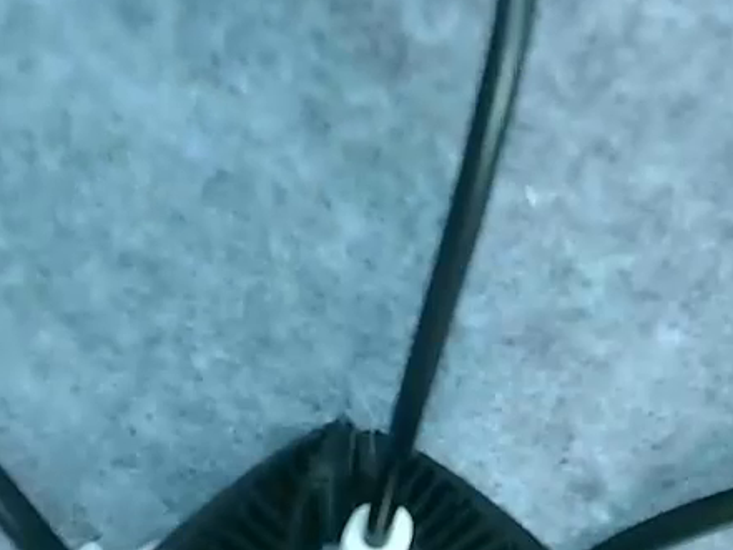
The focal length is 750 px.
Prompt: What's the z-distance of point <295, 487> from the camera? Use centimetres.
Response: About 11.1 cm

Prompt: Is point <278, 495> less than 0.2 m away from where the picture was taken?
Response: Yep

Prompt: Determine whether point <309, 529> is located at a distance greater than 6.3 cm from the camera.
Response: Yep

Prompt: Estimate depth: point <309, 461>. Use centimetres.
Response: About 11.7 cm

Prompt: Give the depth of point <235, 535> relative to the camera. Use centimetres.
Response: About 10.0 cm

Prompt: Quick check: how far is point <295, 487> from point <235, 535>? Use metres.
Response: About 0.013 m

